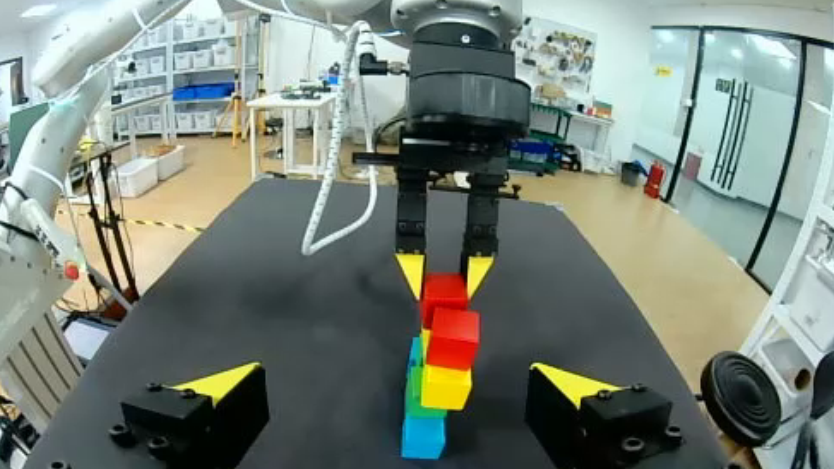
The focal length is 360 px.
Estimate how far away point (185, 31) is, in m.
3.424
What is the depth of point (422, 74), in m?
0.179
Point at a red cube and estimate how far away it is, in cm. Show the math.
Position in the image: (454, 332)
Edge pixels: (450, 367), (458, 311)
Span in the image = √((458 - 450)² + (367 - 311)²) = 57 px
Physical span ≈ 3.8 cm
Depth = focal length · physical span / span in the image = 360 · 3.8 / 57 = 24.0 cm
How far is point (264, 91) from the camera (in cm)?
394.4
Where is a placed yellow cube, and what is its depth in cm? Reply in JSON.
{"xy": [446, 387], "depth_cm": 22.5}
